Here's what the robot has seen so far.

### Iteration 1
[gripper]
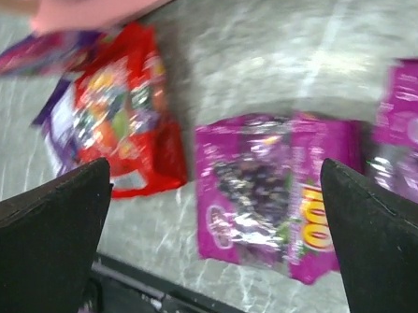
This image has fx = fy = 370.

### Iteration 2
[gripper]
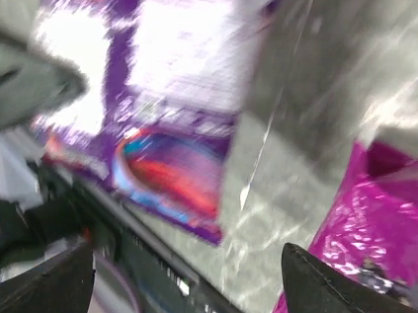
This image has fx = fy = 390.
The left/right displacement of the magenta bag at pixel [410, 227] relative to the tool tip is 10cm to the right.
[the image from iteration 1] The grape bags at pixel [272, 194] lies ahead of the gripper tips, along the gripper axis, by 7cm.

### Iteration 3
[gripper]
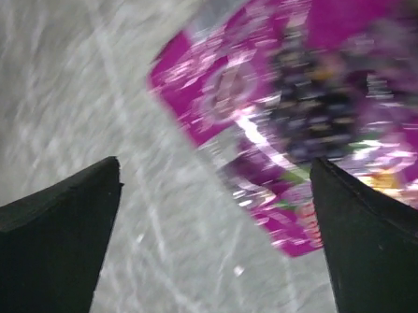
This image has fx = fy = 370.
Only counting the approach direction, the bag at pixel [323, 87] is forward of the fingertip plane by 5cm.
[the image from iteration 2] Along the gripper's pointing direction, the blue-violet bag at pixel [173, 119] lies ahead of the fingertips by 8cm.
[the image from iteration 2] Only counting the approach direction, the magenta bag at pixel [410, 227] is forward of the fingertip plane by 2cm.
